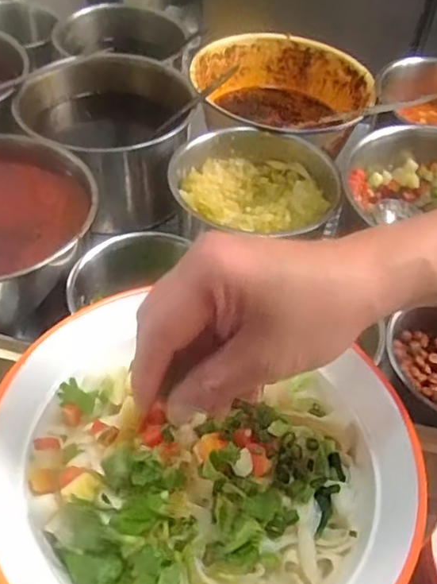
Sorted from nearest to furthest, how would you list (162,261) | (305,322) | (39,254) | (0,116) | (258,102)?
(305,322) → (39,254) → (162,261) → (0,116) → (258,102)

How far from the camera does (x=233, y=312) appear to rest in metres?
0.235

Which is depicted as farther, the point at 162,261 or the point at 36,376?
the point at 162,261

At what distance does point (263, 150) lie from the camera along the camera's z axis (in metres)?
0.574

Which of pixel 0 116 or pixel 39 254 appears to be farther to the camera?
pixel 0 116

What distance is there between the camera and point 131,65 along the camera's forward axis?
1.984 feet

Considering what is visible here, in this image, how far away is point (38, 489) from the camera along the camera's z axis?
0.986 feet

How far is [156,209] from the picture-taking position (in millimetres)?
600

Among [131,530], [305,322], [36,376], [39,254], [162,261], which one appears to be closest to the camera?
[305,322]

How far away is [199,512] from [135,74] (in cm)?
47.5

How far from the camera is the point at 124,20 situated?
28.14 inches

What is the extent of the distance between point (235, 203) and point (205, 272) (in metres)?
0.343

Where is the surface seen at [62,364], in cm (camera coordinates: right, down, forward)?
(-9.1, 4.2, 34.5)

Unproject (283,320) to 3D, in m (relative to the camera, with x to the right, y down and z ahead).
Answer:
(0.026, 0.011, 0.233)

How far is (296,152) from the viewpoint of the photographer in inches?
22.16

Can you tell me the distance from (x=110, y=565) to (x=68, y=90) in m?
0.473

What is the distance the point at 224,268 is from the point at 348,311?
5.5cm

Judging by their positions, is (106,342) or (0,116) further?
(0,116)

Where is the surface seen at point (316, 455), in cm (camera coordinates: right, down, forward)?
(5.4, 8.9, 32.0)

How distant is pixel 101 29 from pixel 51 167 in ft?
1.022

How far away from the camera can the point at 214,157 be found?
0.568 metres

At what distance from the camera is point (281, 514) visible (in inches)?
11.62

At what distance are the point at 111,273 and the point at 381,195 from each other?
0.902ft
